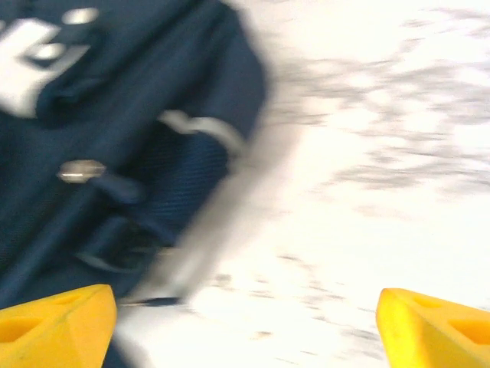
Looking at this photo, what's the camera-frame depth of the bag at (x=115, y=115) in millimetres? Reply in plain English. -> Approximately 188 mm.
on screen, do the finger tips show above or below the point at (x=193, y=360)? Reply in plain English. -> In the picture, the finger tips are above the point at (x=193, y=360).
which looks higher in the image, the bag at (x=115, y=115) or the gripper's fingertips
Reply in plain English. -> The bag at (x=115, y=115) is higher in the image.
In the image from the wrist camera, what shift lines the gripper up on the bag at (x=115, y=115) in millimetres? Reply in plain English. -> Roughly 83 mm left and 34 mm up.
